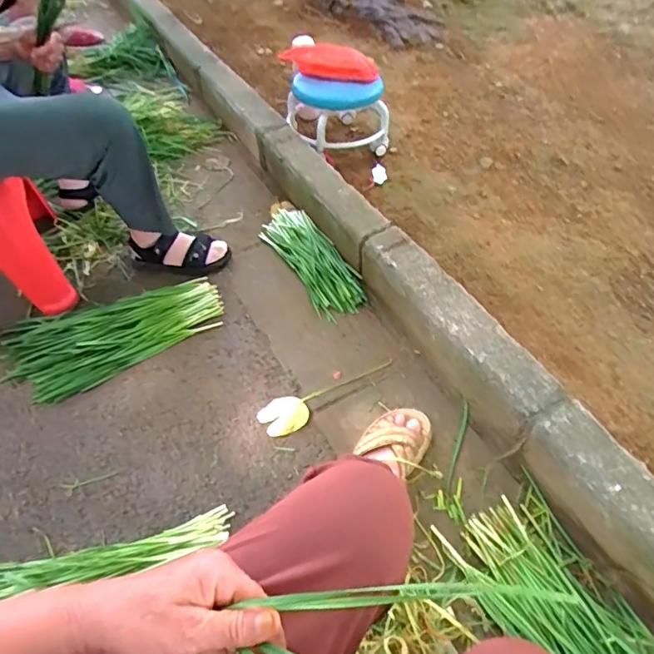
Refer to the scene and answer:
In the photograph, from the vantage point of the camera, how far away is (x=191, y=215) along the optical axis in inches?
53.46

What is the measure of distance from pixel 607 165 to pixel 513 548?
3.709ft

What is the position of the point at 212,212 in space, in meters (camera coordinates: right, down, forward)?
(-0.301, -0.301, 1.363)

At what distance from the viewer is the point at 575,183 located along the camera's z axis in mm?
1363

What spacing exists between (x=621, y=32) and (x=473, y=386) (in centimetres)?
179.7

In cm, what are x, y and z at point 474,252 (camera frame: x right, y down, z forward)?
(34.2, -17.3, 120.0)

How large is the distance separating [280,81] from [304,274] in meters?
1.05

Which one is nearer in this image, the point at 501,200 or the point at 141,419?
the point at 141,419

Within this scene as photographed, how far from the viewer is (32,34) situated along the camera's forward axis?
0.95 m

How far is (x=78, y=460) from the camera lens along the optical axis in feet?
3.02

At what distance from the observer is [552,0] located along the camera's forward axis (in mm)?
2040

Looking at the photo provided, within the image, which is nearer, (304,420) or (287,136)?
(304,420)

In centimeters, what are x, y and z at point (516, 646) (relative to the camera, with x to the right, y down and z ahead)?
(14.2, 24.0, 38.8)

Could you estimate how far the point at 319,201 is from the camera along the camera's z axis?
1.20 m

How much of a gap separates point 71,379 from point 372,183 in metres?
0.84

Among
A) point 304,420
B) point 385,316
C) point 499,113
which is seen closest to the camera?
point 304,420

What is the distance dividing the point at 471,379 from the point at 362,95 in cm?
81.0

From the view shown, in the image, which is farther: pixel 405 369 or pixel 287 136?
pixel 287 136

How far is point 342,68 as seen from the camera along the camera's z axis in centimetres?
134.5

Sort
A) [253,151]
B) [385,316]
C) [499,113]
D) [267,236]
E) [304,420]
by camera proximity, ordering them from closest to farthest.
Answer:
[304,420], [385,316], [267,236], [253,151], [499,113]

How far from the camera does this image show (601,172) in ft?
4.61

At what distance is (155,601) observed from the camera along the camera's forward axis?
0.31 meters

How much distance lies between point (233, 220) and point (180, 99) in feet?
2.11
